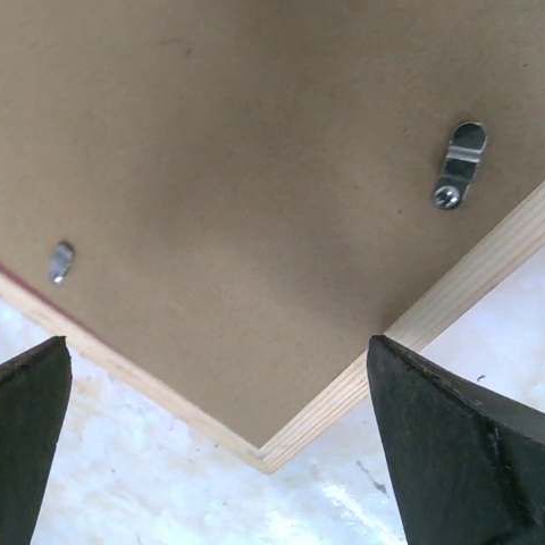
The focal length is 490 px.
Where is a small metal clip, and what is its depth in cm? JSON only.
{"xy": [467, 144], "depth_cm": 12.1}
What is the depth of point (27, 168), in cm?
17.7
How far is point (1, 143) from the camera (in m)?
0.175
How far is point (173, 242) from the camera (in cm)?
16.9
